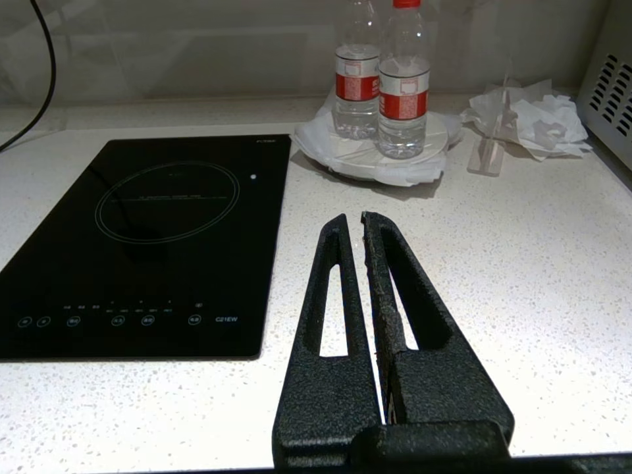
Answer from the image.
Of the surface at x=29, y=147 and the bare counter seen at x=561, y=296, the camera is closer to the bare counter seen at x=561, y=296.
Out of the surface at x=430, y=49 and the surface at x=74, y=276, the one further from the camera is the surface at x=430, y=49.
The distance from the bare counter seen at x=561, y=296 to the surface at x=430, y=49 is 17.3 in.
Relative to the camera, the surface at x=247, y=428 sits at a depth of 13.0 in.
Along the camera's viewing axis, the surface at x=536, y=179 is 22.4 in out.
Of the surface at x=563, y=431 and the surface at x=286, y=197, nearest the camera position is the surface at x=563, y=431.
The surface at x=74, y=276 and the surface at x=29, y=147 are 14.9 in apart.
